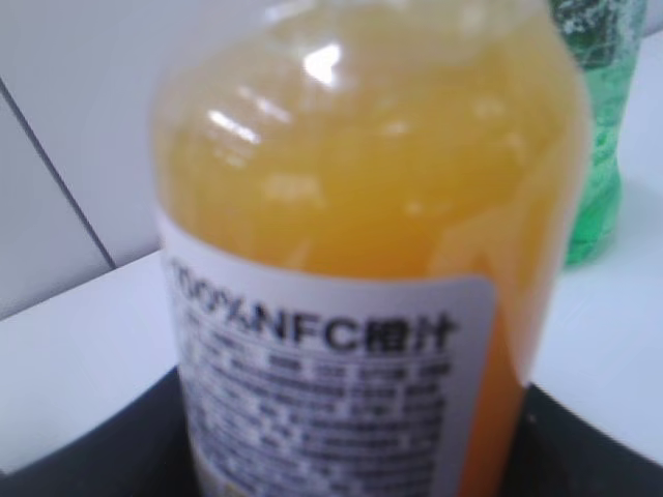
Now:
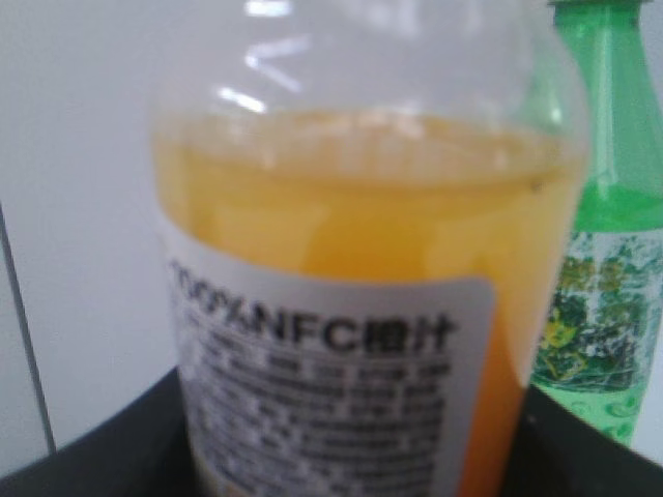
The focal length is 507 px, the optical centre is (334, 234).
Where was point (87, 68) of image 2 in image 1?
out of view
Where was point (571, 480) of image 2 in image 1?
on the gripper
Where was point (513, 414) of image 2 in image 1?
on the gripper
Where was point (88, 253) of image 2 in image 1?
[91, 59]
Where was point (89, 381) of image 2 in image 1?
[136, 186]
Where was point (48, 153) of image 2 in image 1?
out of view
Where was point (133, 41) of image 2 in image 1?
out of view
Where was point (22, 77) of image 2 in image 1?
out of view
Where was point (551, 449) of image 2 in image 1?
on the gripper
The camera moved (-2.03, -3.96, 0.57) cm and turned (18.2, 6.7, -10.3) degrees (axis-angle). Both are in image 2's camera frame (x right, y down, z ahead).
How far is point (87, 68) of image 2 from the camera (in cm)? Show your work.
Same point in image 1: out of view, so can't triangulate
Depth by eye ≈ 24.0 cm
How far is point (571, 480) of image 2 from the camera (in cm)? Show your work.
Same point in image 1: it moves with the camera, so can't triangulate
Depth by eye ≈ 6.4 cm
